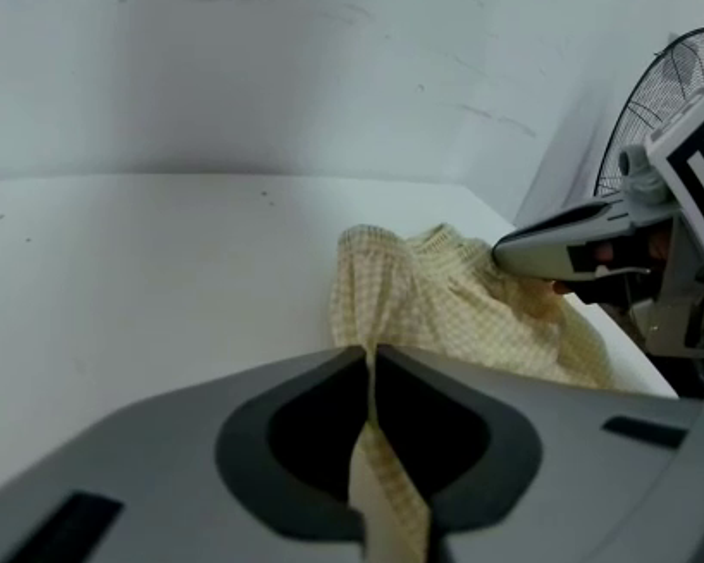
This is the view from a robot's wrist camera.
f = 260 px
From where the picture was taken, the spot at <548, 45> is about 26.3cm away.
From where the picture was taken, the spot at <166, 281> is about 16.9cm away.
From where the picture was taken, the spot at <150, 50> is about 14.7cm away.
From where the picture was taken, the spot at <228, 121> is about 23.3cm away.
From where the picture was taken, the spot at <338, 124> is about 28.2cm away.
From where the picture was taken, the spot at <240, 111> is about 22.9cm away.
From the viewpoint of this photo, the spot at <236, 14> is 15.2cm away.
